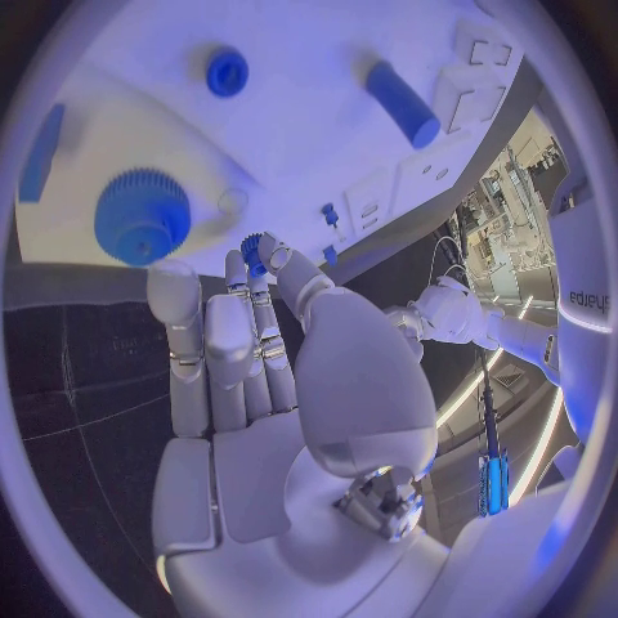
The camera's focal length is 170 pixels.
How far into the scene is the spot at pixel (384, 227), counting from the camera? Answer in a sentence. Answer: Seen from the camera, the spot at pixel (384, 227) lies at a depth of 306 millimeters.
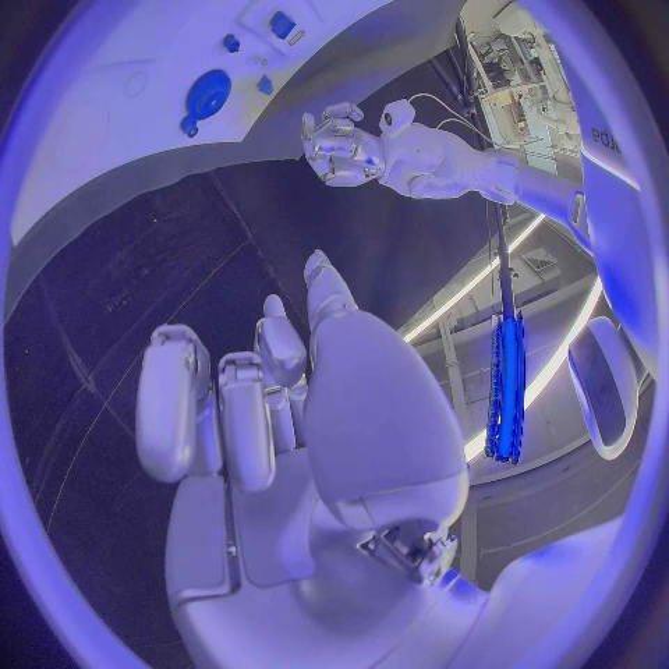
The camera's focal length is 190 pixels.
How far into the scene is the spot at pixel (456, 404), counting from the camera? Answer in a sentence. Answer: Seen from the camera, the spot at pixel (456, 404) lies at a depth of 1785 millimeters.
